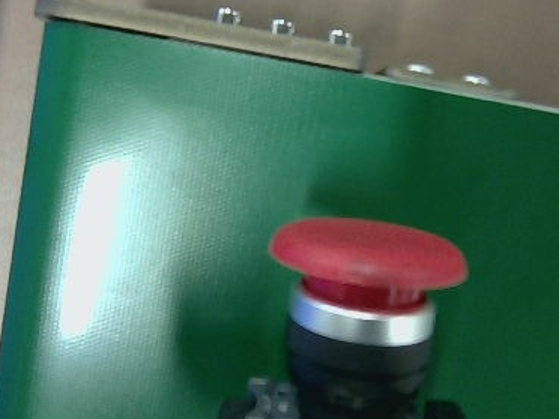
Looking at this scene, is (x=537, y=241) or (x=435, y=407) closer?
(x=435, y=407)

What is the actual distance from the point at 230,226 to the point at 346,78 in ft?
0.151

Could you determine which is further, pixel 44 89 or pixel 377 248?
pixel 44 89

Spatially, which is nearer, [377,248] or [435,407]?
[377,248]

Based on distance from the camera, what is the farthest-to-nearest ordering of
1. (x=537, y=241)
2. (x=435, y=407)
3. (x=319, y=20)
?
(x=319, y=20) → (x=537, y=241) → (x=435, y=407)

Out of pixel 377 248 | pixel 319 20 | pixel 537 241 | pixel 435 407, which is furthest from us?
pixel 319 20

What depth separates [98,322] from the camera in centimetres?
17.5

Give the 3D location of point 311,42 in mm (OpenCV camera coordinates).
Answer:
(8, -40, 167)

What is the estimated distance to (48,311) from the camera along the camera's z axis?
0.574 ft

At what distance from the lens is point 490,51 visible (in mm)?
235

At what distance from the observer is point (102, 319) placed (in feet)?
0.575

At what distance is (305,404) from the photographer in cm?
13.4

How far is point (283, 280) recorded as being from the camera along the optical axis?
0.572 feet

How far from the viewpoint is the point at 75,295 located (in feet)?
0.572

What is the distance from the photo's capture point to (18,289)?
0.176m

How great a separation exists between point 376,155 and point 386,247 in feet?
0.140

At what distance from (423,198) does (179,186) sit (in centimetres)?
6.0

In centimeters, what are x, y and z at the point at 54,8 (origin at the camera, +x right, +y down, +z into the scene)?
(-5.3, -4.7, 16.4)

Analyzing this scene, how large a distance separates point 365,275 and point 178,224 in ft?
0.199

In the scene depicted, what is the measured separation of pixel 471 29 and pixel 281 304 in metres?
0.122

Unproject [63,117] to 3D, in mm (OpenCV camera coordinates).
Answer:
(-52, -22, 169)

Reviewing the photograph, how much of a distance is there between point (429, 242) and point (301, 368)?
0.036 metres

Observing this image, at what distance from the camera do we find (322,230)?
140mm
